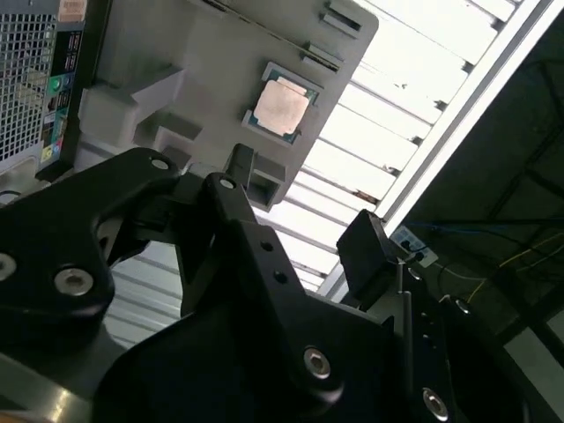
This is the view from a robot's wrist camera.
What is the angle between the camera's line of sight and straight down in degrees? Around 30°.
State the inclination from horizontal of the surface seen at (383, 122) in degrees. Around 0°.
